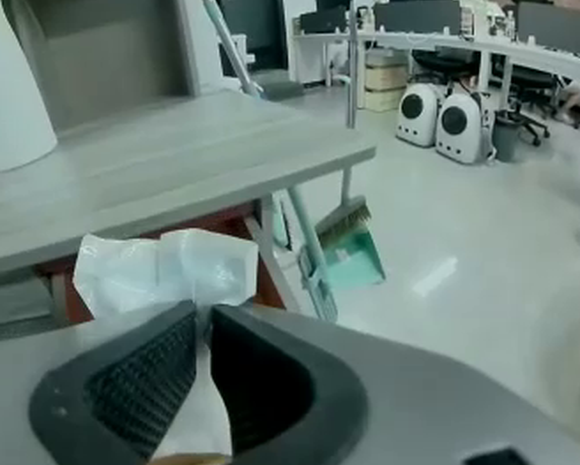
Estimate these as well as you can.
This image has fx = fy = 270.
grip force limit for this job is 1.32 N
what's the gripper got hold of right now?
it's pinching a crumpled white piece of something like tissue or thin plastic.
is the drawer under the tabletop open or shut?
it looks like it's pulled open.
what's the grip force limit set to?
the grip force limit is 1.32 N.
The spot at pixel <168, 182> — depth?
Roughly 0.167 metres
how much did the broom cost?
can't tell from a photo
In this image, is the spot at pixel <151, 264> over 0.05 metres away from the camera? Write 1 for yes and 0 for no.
1
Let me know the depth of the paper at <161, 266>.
Roughly 0.112 metres
